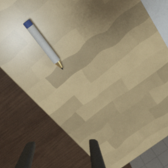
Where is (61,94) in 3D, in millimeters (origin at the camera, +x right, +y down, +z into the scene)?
(-42, 20, 396)

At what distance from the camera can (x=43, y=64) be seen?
14.58 inches

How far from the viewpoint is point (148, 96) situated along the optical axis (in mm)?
425

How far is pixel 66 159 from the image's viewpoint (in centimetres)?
141.4

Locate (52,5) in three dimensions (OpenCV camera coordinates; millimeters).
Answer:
(-50, -125, 336)

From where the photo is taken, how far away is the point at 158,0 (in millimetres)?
358

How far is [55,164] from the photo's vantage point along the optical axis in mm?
1414

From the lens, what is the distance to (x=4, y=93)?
118.3 centimetres

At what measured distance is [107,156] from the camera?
466 millimetres

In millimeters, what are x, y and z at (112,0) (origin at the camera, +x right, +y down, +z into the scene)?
(47, -137, 347)

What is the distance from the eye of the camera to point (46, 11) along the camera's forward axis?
0.34 m

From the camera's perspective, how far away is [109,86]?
404mm
